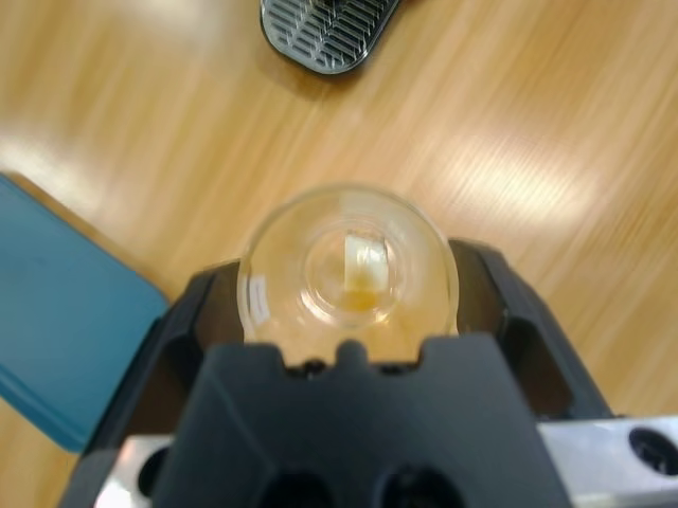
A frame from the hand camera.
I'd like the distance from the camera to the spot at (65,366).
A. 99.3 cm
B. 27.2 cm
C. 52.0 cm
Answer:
B.
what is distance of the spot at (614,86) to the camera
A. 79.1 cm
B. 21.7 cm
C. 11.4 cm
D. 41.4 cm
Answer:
B.
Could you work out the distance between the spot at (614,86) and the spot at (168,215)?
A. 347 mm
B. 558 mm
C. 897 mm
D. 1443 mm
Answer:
A.
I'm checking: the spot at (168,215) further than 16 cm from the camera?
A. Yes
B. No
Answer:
A.
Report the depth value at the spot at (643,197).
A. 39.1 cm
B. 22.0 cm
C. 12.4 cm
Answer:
B.
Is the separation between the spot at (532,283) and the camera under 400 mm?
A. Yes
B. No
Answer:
A.
